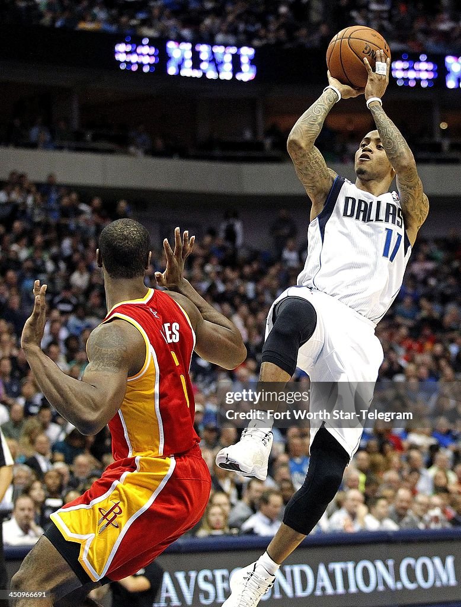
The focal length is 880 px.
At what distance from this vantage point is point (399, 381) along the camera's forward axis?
540 inches

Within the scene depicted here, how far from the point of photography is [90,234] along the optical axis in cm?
1681

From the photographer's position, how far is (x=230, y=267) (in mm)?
18656

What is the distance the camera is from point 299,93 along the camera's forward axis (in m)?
24.2

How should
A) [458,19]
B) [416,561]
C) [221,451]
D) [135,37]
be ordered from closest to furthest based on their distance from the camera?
1. [221,451]
2. [416,561]
3. [135,37]
4. [458,19]

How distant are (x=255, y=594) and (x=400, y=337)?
456 inches

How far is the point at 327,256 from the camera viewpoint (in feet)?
18.6

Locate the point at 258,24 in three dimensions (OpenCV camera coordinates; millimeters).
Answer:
(723, -7335, 23234)

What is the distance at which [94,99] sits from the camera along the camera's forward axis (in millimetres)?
24828

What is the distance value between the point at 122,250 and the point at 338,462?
1905mm

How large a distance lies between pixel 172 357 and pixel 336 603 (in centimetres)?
478

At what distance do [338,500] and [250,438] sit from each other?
522cm

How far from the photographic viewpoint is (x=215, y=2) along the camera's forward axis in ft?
76.5

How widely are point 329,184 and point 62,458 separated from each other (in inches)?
197

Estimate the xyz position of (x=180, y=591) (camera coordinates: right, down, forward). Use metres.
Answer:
(-0.44, 2.54, 7.82)

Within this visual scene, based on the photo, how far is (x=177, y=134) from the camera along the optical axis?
26.0 metres

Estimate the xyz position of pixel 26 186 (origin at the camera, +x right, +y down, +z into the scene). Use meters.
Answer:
(-3.86, -2.21, 16.72)

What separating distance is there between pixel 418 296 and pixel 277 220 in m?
6.32

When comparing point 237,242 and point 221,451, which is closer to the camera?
point 221,451

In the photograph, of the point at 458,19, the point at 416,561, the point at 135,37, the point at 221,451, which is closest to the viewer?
the point at 221,451

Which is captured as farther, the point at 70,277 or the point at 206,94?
the point at 206,94

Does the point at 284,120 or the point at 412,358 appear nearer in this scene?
the point at 412,358

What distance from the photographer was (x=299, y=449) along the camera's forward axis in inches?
423
